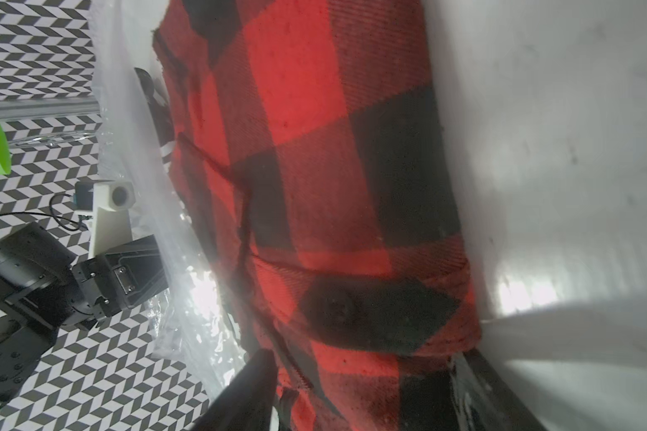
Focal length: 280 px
**Question:** Is the red checked shirt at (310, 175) right of the gripper or left of it?
**Answer:** Left.

**Question:** I'm the arm. In my wrist camera, how far is the red checked shirt above or below where I'm pointing?
**Answer:** Up by 52 millimeters.

**Question:** From the tips of the fingers, how far forward along the approach axis is the red checked shirt?
**Answer:** About 22 millimeters.

